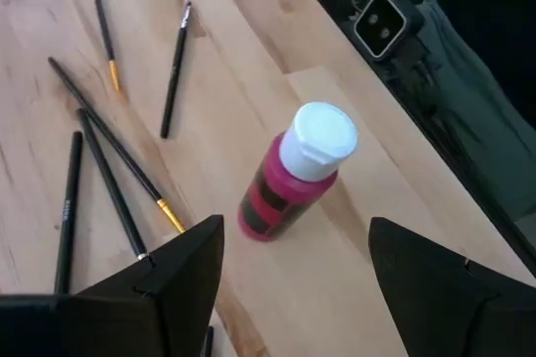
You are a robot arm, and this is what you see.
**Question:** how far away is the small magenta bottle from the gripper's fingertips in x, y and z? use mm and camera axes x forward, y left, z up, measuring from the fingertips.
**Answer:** (25, -2, 22)

